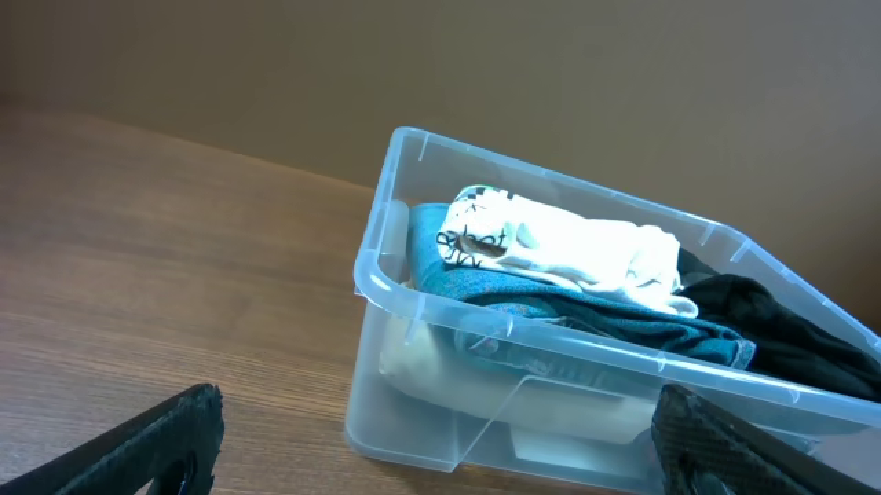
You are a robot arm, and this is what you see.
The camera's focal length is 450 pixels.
Question: Say whether the white cloth at (607, 259) is less than 20 inches from the pincer tips.
Answer: yes

